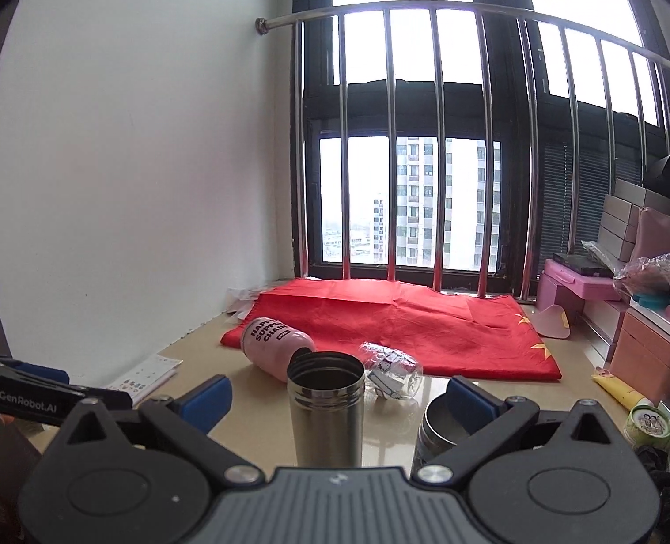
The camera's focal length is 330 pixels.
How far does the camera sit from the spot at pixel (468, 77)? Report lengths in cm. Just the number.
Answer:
78.1
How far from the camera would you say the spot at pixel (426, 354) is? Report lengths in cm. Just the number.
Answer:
56.2
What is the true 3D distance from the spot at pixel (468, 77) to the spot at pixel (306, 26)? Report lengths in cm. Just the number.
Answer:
52.8
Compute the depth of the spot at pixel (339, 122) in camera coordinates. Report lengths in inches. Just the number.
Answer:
35.4
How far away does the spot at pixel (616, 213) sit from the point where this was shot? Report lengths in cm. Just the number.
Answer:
59.3
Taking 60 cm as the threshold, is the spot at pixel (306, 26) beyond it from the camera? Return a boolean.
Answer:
True
